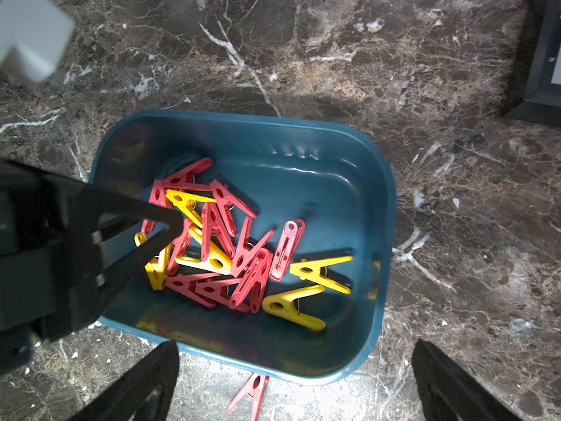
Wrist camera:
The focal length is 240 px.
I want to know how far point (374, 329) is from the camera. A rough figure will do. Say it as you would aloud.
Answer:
Fourteen centimetres
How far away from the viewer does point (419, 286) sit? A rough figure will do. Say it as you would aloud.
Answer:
Twenty centimetres
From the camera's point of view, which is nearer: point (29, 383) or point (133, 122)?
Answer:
Point (133, 122)
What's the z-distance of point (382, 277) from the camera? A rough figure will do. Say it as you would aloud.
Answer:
Fifteen centimetres
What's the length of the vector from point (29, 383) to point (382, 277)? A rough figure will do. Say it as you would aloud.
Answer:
Forty-one centimetres
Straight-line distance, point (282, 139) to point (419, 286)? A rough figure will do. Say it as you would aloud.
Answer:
Seventeen centimetres
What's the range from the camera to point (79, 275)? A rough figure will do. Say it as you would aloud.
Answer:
Eleven centimetres
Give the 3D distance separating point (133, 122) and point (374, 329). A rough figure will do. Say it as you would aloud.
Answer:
Twenty-four centimetres
